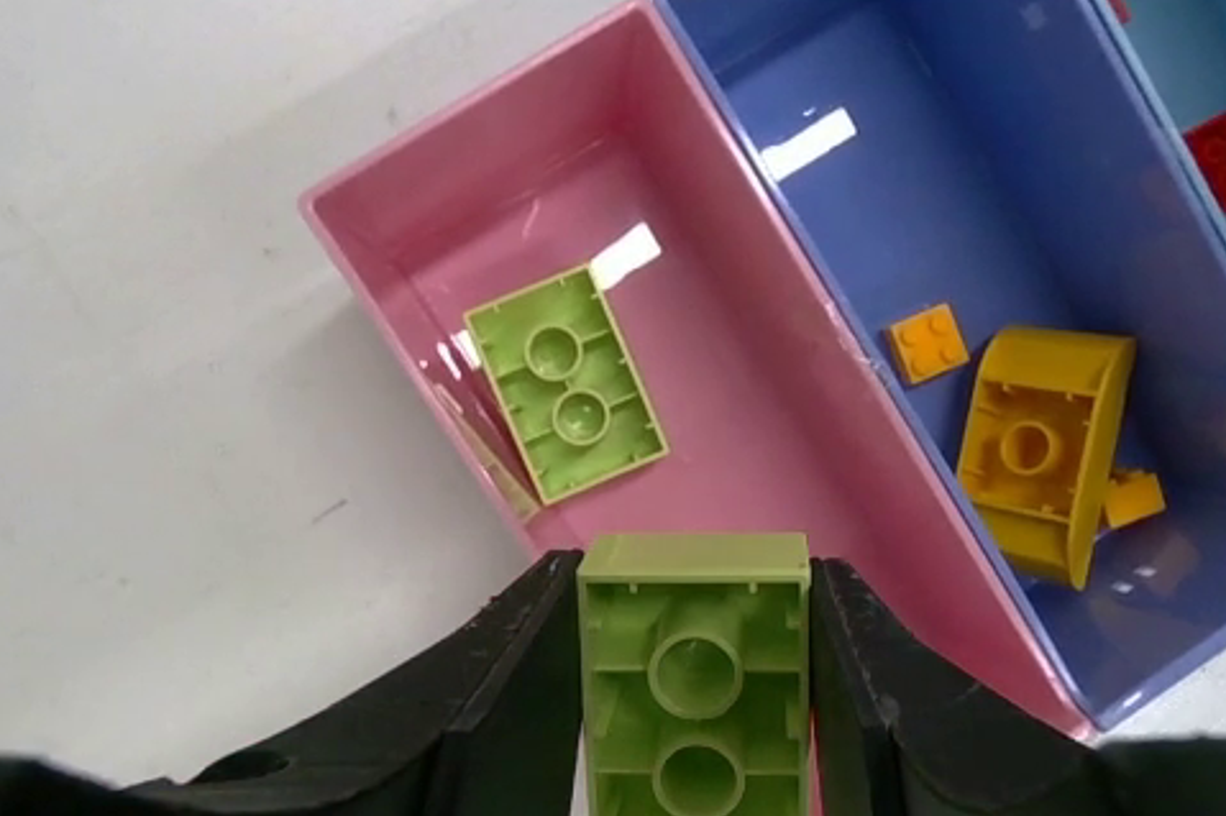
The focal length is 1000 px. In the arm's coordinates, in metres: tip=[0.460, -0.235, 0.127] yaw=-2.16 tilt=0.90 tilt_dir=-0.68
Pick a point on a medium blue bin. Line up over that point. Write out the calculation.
Medium blue bin: at (912, 62)
Where the gripper would land: (695, 576)
Gap right in the image ≈ 0.063 m
Gap up in the image ≈ 0.119 m
Image right, in the arm's axes = (cos(yaw), sin(yaw)) = (cos(-2.16), sin(-2.16)) = (-0.556, -0.831)
Image up, in the arm's axes = (-sin(yaw), cos(yaw)) = (0.831, -0.556)
Move = gap right × image right + gap up × image up = 0.063 × (-0.556, -0.831) + 0.119 × (0.831, -0.556) = (0.064, -0.119) m
Goal = tip + move = (0.460, -0.235) + (0.064, -0.119) = (0.524, -0.354) m
Distance to move = √(0.064² + (-0.119)²) = 0.135 m
Already lined up (within 0.02 m)? 0.135 ≥ 0.02, so no
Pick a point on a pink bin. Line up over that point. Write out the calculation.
Pink bin: at (592, 159)
Where the gripper would land: (695, 576)
Gap right in the image ≈ -0.017 m
Gap up in the image ≈ 0.092 m
Image right, in the arm's axes = (cos(yaw), sin(yaw)) = (cos(-2.16), sin(-2.16)) = (-0.556, -0.831)
Image up, in the arm's axes = (-sin(yaw), cos(yaw)) = (0.831, -0.556)
Move = gap right × image right + gap up × image up = -0.017 × (-0.556, -0.831) + 0.092 × (0.831, -0.556) = (0.086, -0.037) m
Goal = tip + move = (0.460, -0.235) + (0.086, -0.037) = (0.546, -0.272) m
Distance to move = √(0.086² + (-0.037)²) = 0.094 m
Already lined up (within 0.02 m)? 0.094 ≥ 0.02, so no
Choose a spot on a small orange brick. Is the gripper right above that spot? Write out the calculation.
Small orange brick: at (927, 349)
Where the gripper would land: (695, 576)
Gap right in the image ≈ 0.065 m
Gap up in the image ≈ 0.046 m
Image right, in the arm's axes = (cos(yaw), sin(yaw)) = (cos(-2.16), sin(-2.16)) = (-0.556, -0.831)
Image up, in the arm's axes = (-sin(yaw), cos(yaw)) = (0.831, -0.556)
Move = gap right × image right + gap up × image up = 0.065 × (-0.556, -0.831) + 0.046 × (0.831, -0.556) = (0.002, -0.080) m
Goal = tip + move = (0.460, -0.235) + (0.002, -0.080) = (0.462, -0.315) m
Distance to move = √(0.002² + (-0.080)²) = 0.080 m
Lined up (within 0.02 m)? 0.080 ≥ 0.02, so no
